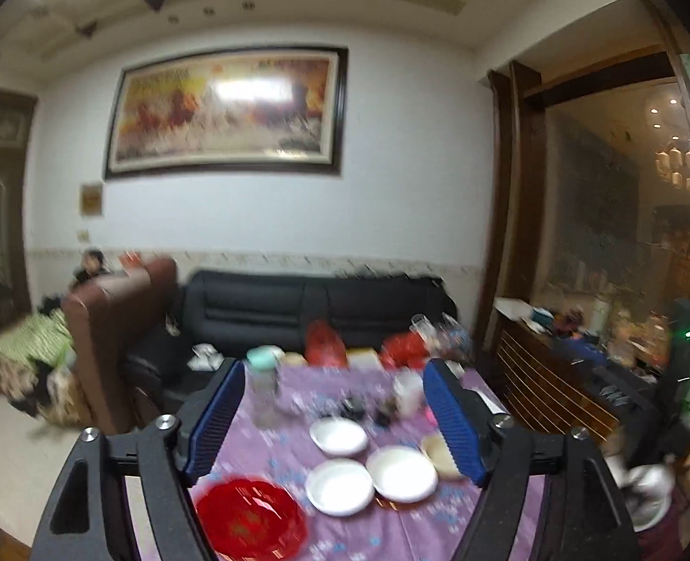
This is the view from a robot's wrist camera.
Operator: What's the distance from my viewpoint to the smaller white bowl at <339, 435>? Use meters. A rough figure will do.
Robot: 0.7
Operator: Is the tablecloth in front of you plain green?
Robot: No, the tablecloth is purple with a pattern.
Operator: Can you tell how far the point at <519, 285> is from the camera? Use meters. A rough figure will do.
Robot: 1.6
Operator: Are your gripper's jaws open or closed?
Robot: Open
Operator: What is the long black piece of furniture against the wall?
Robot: A leather-look sofa
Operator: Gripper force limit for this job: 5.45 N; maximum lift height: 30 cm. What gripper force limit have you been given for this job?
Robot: 5.45 N
